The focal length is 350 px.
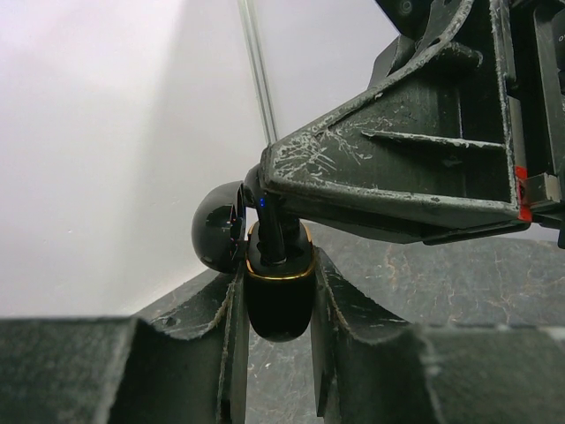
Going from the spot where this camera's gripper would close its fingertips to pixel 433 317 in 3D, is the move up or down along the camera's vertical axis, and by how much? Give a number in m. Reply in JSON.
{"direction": "down", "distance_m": 0.137}

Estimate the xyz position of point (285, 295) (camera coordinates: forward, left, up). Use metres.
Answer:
(0.120, 0.001, -0.028)

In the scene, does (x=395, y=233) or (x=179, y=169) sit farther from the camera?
(x=179, y=169)

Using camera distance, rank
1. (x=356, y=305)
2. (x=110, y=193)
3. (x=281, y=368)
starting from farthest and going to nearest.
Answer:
(x=110, y=193) > (x=281, y=368) > (x=356, y=305)

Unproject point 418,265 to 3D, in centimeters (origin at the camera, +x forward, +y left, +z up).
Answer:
(66.5, -25.0, -10.0)

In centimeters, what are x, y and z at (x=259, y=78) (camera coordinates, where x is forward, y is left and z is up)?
(96.8, 7.8, 37.9)

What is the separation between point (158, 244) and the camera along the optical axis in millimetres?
771

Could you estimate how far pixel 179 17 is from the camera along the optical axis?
77.9 centimetres

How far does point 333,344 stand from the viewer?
0.075 metres

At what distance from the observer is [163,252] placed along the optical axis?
782mm

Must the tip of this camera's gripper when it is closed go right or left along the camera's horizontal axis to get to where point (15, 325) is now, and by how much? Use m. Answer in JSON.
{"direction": "left", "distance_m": 0.025}

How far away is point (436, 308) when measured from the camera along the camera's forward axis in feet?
1.745

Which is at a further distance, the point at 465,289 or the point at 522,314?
the point at 465,289

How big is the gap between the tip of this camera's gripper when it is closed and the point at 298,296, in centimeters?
3.1

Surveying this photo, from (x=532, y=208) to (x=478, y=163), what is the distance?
0.023m

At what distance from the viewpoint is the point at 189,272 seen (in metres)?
0.835

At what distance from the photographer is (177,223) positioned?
2.643 feet

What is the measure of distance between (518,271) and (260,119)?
2.399 feet

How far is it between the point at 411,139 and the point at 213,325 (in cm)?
8.5

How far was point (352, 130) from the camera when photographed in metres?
0.112

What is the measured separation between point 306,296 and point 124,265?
2.255ft

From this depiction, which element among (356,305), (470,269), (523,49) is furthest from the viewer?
(470,269)

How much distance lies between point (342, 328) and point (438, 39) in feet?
0.366

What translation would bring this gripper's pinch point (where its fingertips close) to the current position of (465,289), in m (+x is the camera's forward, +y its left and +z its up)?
(0.416, -0.294, -0.106)

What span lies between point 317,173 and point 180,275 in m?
0.777

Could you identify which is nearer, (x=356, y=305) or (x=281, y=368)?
(x=356, y=305)

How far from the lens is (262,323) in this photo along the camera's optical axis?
125mm
